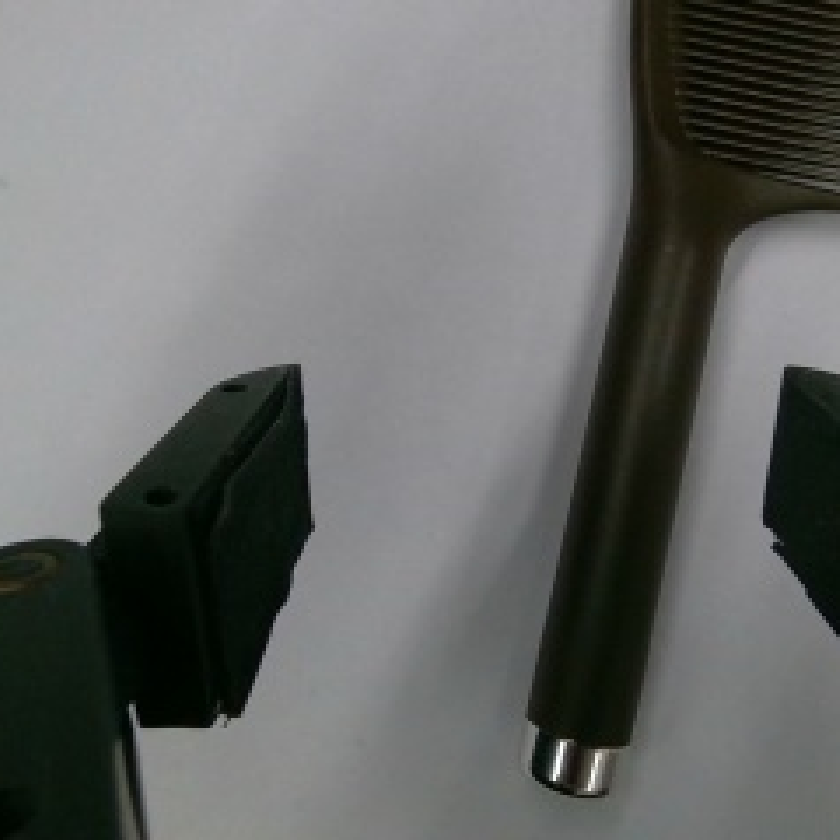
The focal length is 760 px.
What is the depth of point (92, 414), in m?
0.16
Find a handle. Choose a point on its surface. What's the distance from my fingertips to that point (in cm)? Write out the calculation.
Where the fingertips would meet: at (561, 433), depth ≈ 11.2 cm
Handle: at (610, 579), depth ≈ 13.2 cm
Forward = object depth − fingertip depth = 13.2 − 11.2 = 2.0 cm
Right of the fingertips ≈ 1.0 cm
Down from the fingertips ≈ 2.6 cm
Straight-line distance = √(forward² + right² + down²) = √(2.0² + 1.0² + 2.6²) = 3.4 cm
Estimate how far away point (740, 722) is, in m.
0.15
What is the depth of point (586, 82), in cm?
15.5
